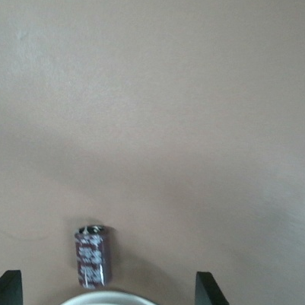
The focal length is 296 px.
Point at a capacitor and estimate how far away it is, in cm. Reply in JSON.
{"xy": [91, 255], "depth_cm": 24.5}
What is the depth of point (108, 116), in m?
0.254
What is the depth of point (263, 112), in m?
0.243
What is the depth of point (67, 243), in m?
0.273
